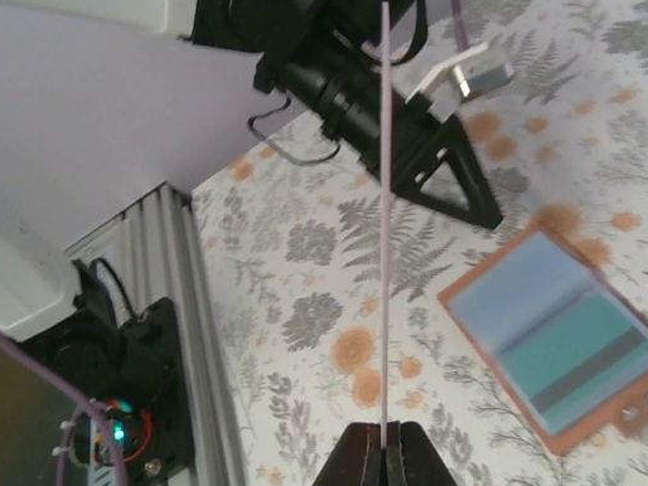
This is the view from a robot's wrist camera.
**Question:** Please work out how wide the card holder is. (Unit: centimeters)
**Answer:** about 10.2 centimeters

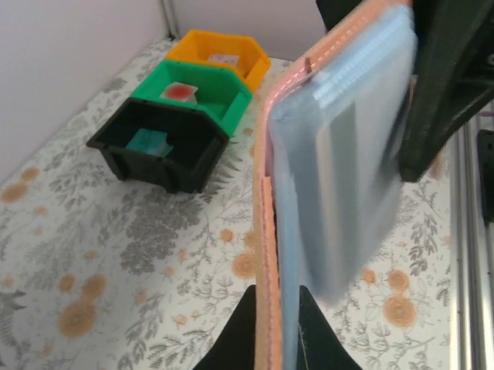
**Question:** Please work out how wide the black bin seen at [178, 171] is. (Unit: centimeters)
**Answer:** about 13.0 centimeters

